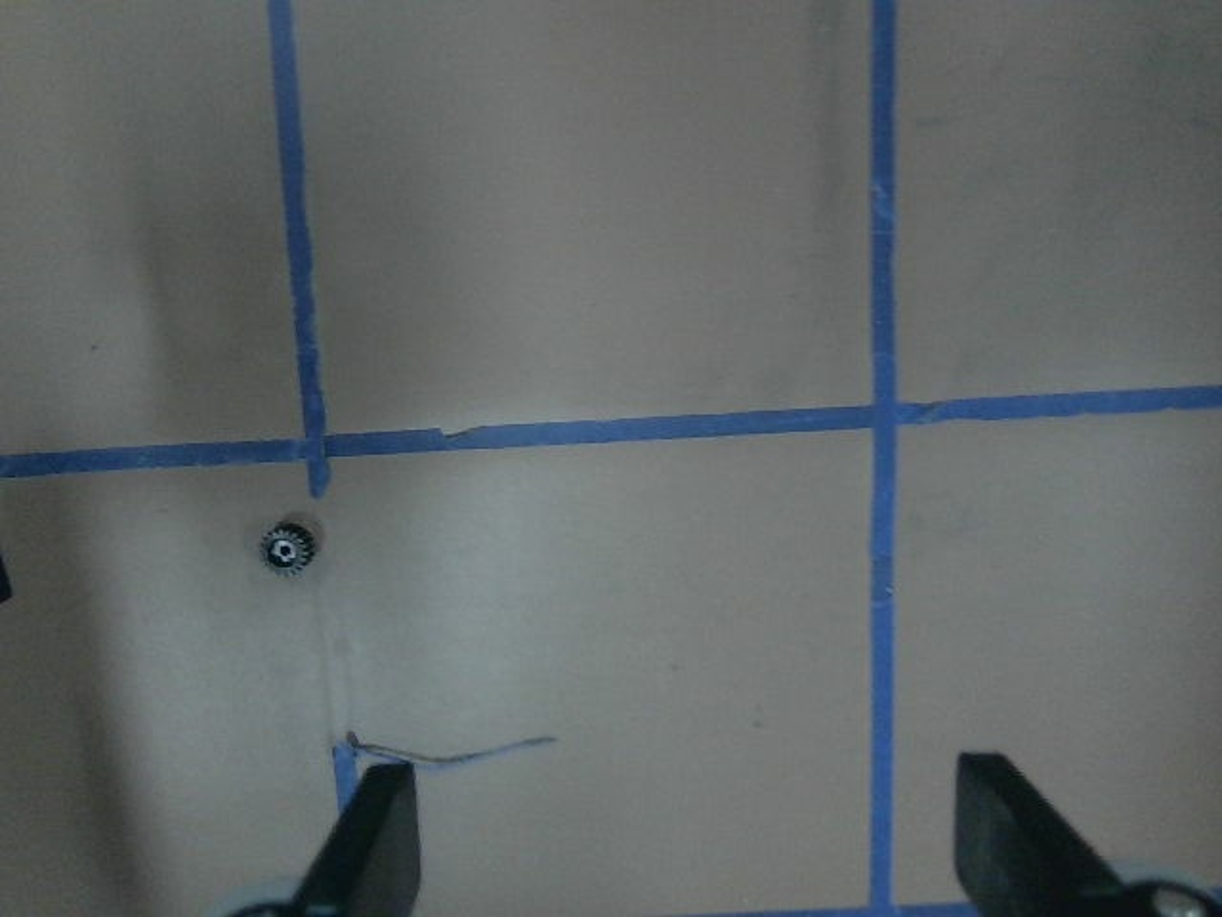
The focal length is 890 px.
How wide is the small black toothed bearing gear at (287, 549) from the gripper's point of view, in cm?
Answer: 2.4 cm
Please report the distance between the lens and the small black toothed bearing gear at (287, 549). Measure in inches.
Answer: 15.3 in
